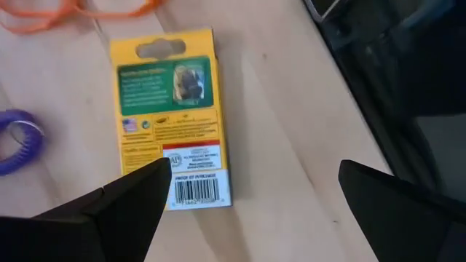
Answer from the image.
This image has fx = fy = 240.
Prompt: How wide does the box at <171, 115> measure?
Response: 7.1 cm.

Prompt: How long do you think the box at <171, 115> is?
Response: 11.4 cm.

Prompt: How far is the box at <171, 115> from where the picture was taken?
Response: 15.5 cm.

